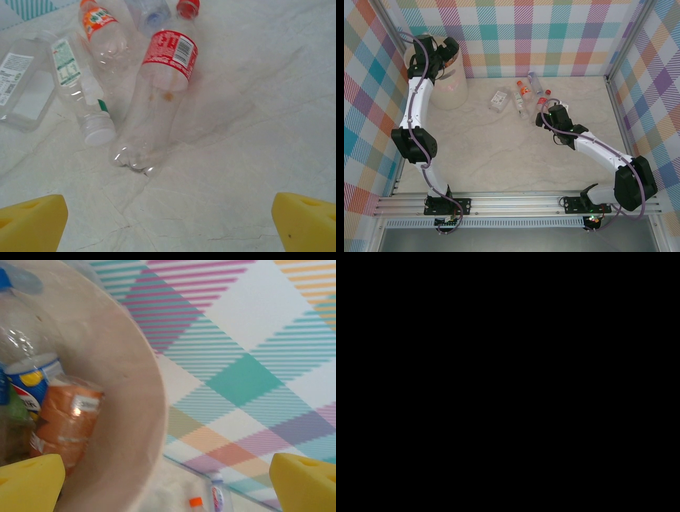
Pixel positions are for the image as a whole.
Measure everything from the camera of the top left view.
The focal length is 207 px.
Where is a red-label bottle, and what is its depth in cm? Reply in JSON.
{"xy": [163, 90], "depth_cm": 22.3}
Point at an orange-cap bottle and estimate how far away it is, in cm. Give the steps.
Location: (102, 26)
Edge pixels: (88, 40), (124, 27)
Span in pixels = sqrt((124 - 88)^2 + (40 - 27)^2) = 38 px
Physical span: about 5.4 cm
Depth = focal length * physical span / span in pixels = 207 * 5.4 / 38 = 29.4 cm
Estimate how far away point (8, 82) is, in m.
0.304
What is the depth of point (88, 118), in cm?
24.9
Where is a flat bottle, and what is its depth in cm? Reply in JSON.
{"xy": [21, 90], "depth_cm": 29.6}
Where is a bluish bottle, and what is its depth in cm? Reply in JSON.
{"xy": [150, 10], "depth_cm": 28.2}
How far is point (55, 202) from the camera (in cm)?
8.5
